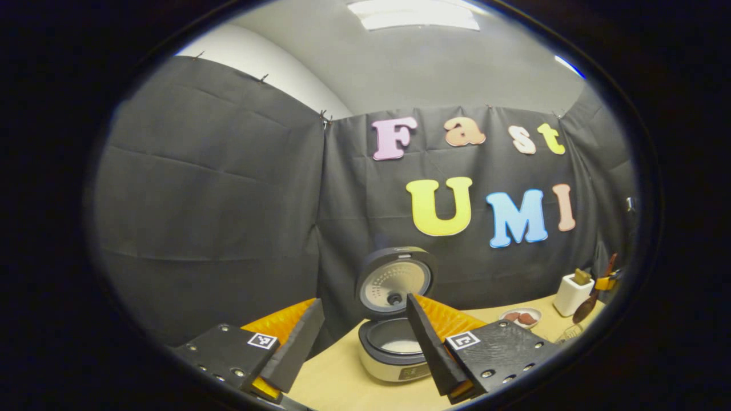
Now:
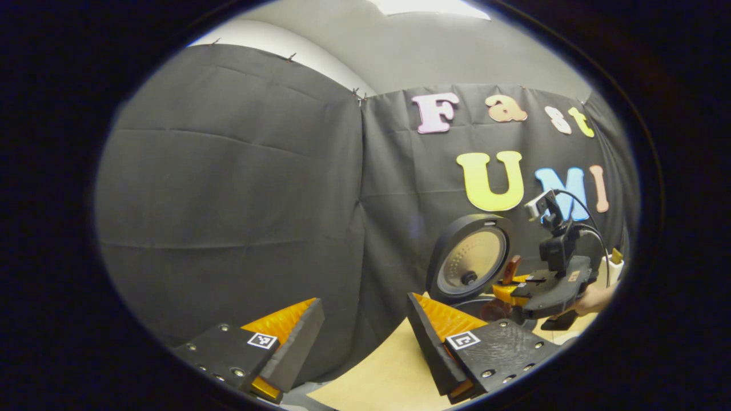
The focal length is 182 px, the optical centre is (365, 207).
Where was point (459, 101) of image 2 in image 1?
[417, 126]
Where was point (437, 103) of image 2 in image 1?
[395, 128]
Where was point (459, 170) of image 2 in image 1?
[408, 197]
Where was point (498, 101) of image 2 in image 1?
[457, 124]
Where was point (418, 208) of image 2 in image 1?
[367, 231]
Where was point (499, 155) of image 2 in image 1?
[449, 181]
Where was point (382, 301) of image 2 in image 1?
[337, 313]
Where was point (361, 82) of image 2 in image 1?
[335, 100]
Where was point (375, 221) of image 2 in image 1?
[328, 242]
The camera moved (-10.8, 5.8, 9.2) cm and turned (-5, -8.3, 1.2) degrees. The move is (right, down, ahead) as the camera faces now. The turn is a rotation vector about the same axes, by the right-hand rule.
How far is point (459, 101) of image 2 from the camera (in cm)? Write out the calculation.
Same point in image 1: (417, 126)
Lens distortion: too large to triangulate
Estimated depth ~ 83.1 cm
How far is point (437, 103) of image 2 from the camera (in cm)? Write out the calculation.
Same point in image 1: (395, 128)
Lens distortion: too large to triangulate
Estimated depth ~ 90.1 cm
